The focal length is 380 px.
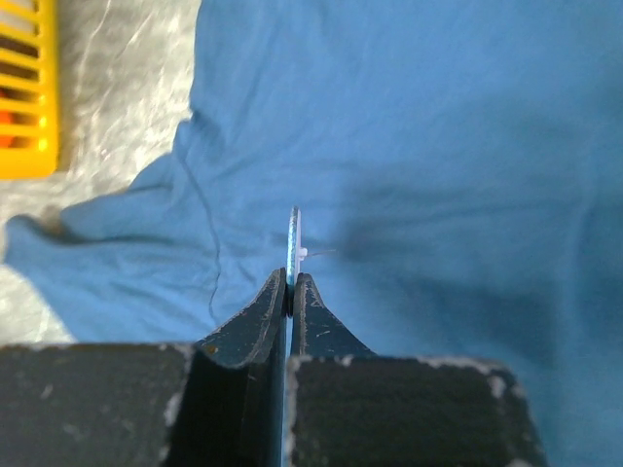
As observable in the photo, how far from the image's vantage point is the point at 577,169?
15.7 cm

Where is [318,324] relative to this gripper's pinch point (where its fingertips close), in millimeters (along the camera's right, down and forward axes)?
(8, 4, -56)

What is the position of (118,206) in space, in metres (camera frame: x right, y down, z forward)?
(-0.118, -0.018, 0.233)

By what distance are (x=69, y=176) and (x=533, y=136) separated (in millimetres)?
290

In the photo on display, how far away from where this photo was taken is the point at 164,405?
0.03m

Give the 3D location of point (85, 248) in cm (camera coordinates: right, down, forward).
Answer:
(-14.0, 0.8, 23.6)

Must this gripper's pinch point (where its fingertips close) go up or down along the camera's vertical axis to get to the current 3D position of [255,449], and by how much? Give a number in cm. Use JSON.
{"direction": "down", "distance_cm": 2.1}

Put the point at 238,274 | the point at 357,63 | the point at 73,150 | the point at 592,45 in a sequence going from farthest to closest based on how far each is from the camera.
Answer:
1. the point at 73,150
2. the point at 238,274
3. the point at 357,63
4. the point at 592,45

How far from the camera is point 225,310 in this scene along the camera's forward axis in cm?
22.6

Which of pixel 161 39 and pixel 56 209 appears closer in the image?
pixel 161 39

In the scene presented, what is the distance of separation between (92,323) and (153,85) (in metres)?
0.17

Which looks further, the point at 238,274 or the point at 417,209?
the point at 238,274

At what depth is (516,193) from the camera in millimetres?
166

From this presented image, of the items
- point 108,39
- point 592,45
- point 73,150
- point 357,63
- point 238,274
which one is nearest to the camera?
point 592,45

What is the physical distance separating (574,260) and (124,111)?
10.48 inches

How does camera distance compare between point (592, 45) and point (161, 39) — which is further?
point (161, 39)

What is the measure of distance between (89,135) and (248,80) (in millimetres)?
130

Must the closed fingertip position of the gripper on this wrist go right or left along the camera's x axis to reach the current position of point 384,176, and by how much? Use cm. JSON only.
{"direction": "right", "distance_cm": 4.3}

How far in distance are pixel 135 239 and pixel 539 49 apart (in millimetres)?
233

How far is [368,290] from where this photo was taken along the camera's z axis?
194mm

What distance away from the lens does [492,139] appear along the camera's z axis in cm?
16.8

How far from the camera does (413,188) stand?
18.3 cm

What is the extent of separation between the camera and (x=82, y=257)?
0.785 feet

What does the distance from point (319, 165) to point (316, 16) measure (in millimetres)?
76

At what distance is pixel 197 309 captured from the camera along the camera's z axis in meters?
0.23

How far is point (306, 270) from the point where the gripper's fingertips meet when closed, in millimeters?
56

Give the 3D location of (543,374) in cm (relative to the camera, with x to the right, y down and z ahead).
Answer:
(10.4, 6.1, 16.7)
